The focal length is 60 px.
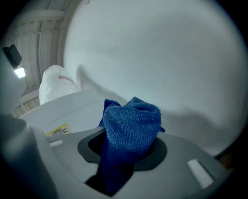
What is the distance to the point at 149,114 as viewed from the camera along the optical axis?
0.063 meters

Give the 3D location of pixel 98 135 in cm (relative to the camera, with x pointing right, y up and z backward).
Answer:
(-3.2, -4.8, -6.6)

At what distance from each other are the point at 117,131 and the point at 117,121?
0.46 inches

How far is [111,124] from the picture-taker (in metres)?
0.070

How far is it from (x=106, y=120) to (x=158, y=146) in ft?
0.247

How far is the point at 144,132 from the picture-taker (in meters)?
0.061

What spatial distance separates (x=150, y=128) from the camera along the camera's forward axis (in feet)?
0.201

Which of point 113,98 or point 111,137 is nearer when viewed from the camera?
point 111,137

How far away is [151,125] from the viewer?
6.2cm

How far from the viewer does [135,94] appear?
6.58 inches

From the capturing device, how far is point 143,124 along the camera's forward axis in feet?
0.206

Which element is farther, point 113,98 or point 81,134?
point 113,98

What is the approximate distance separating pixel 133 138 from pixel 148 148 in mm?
25

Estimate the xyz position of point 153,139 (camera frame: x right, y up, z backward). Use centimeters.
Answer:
(3.7, -5.1, -6.0)

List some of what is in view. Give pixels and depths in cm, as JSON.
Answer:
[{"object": "blue cloth", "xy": [131, 124], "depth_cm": 6.5}]

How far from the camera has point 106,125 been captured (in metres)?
0.071
